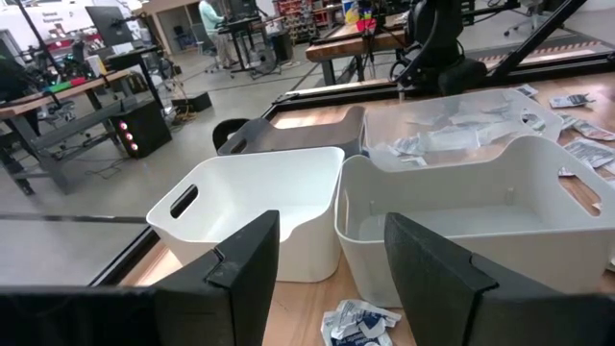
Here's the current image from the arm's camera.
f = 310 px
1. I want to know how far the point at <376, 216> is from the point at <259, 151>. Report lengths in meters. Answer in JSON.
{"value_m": 0.231}
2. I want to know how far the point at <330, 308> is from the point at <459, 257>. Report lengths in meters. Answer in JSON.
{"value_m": 0.236}
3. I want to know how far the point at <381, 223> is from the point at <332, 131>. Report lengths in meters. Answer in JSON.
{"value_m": 0.208}
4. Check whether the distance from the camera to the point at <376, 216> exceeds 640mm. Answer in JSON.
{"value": false}
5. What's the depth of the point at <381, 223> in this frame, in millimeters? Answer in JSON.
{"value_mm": 359}
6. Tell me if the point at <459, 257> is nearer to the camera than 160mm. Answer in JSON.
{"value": true}
